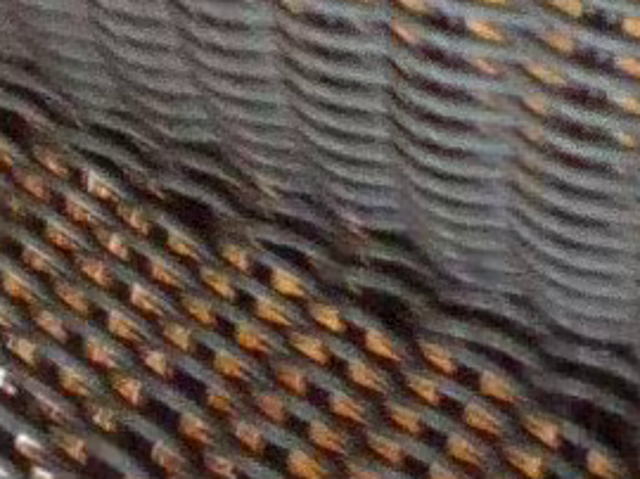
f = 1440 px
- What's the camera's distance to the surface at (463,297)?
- Approx. 0.276 m.
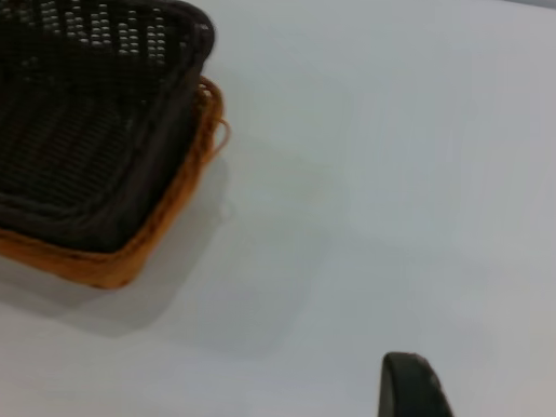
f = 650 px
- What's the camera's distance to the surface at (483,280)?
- Approx. 0.552 m.
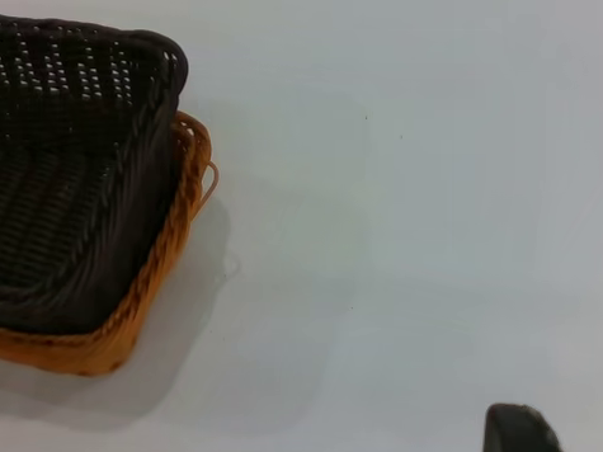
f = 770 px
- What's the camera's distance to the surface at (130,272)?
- Approx. 0.480 m.
